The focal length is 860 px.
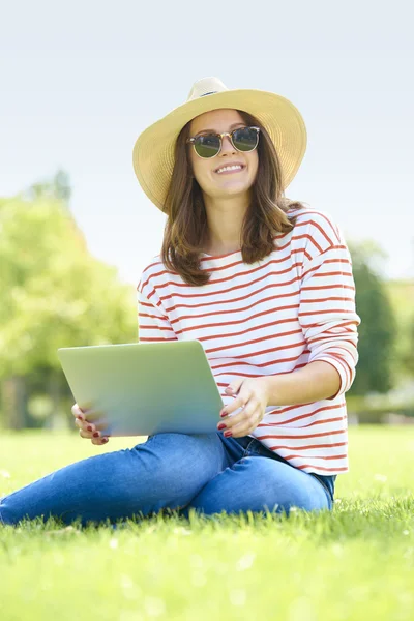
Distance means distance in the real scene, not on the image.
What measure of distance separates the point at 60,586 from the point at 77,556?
30 cm

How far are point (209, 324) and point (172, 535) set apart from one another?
1252 mm

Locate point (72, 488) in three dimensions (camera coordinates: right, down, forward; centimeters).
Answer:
(-49, 65, 318)

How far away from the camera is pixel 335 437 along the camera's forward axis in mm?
3492

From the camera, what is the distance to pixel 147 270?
4.12 meters

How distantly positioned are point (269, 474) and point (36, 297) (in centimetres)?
2439

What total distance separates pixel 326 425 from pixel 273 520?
0.60 metres

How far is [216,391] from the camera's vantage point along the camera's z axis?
307 cm

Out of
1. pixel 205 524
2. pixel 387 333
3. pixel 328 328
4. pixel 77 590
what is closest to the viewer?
pixel 77 590

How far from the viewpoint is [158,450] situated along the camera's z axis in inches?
126

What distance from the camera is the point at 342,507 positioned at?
379cm

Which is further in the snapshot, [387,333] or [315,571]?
[387,333]

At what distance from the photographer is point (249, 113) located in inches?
158

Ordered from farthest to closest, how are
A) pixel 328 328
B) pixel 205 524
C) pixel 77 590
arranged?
pixel 328 328 → pixel 205 524 → pixel 77 590

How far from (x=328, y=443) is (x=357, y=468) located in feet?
11.8

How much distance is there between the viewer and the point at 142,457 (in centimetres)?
315

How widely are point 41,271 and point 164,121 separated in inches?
978

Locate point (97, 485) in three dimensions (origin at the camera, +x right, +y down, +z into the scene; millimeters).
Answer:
(-397, 638, 3141)

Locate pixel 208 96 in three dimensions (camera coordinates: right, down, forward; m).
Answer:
(0.01, -0.95, 3.83)

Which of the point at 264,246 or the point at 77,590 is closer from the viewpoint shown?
the point at 77,590

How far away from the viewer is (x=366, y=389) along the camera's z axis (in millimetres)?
37812

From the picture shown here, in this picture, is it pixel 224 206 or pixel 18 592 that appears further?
pixel 224 206

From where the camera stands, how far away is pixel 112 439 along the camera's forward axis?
16.1m
